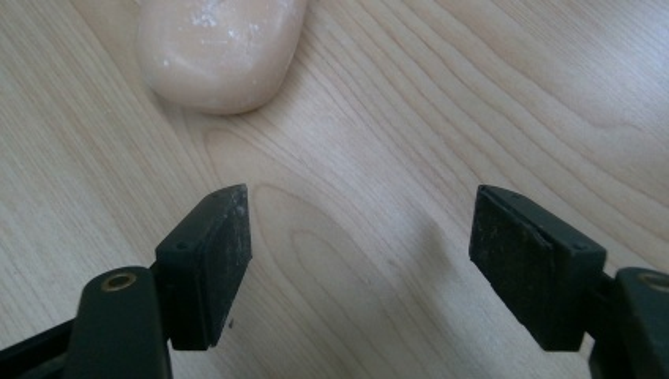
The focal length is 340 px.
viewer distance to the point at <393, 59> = 0.14 m.
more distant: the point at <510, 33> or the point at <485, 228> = The point at <510, 33>.
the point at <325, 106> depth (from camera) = 0.13 m.
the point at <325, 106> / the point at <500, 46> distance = 0.08 m.
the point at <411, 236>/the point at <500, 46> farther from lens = The point at <500, 46>.
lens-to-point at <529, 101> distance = 0.14 m.
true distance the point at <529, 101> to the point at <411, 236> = 0.07 m.
